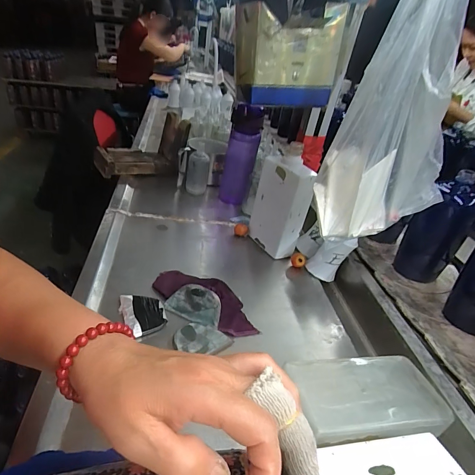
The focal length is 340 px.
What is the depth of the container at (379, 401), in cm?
38.3
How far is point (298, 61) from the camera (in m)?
0.50
